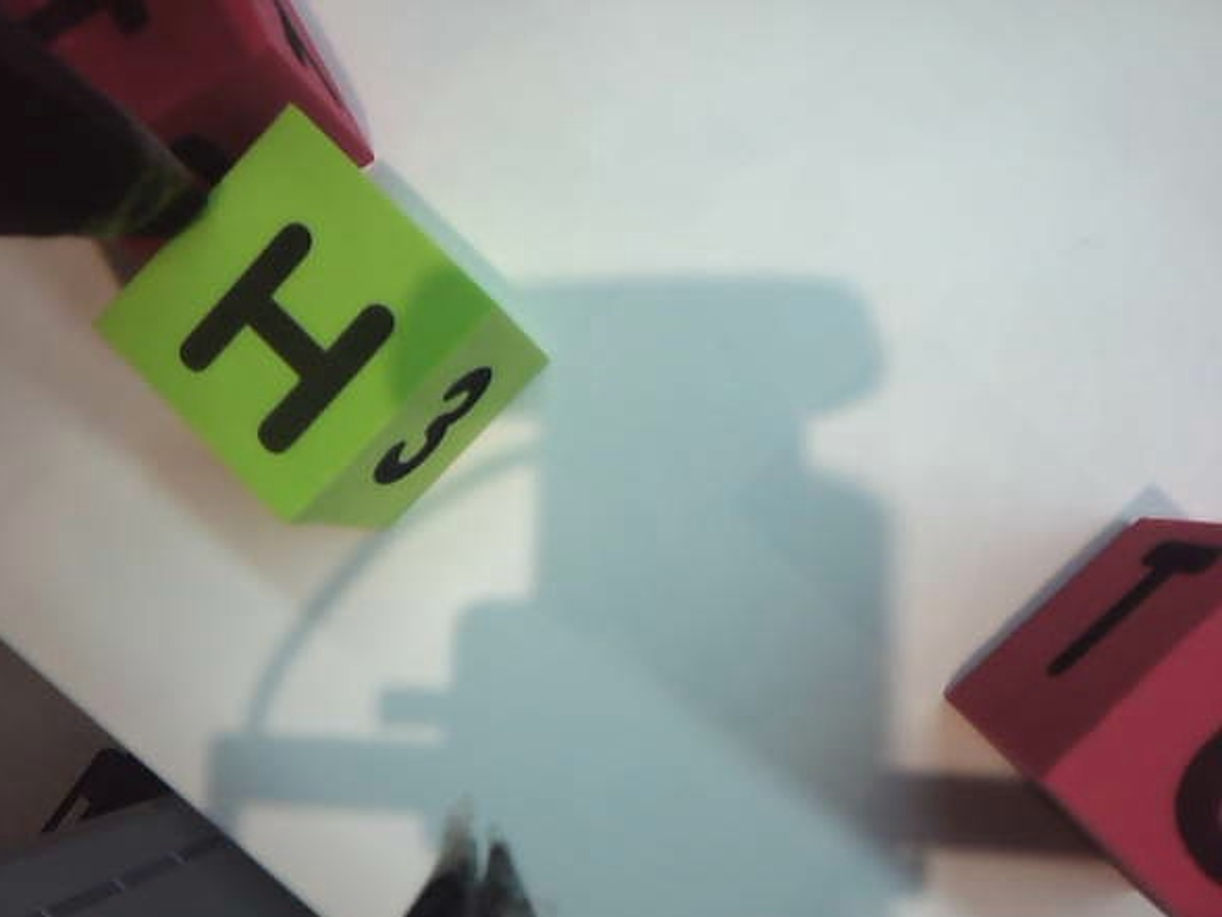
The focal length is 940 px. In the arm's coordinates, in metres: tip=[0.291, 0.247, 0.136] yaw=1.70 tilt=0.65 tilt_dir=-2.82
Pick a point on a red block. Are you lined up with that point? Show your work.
Red block: pixel (208, 71)
Where the gripper would land if lowered vertically: (603, 716)
Gap right in the image ≈ -0.063 m
Gap up in the image ≈ 0.114 m
Image right, in the arm's axes = (cos(yaw), sin(yaw)) = (cos(1.70), sin(1.70)) = (-0.129, 0.992)
Image up, in the arm's axes = (-sin(yaw), cos(yaw)) = (-0.992, -0.129)
Move = gap right · image right + gap up · image up = -0.063 · (-0.129, 0.992) + 0.114 · (-0.992, -0.129) = (-0.105, -0.077) m
Goal = tip + move = (0.291, 0.247) + (-0.105, -0.077) = (0.186, 0.170) m
Distance to move = √((-0.105)² + (-0.077)²) = 0.130 m
Lined up (within 0.02 m)? 0.130 ≥ 0.02, so no
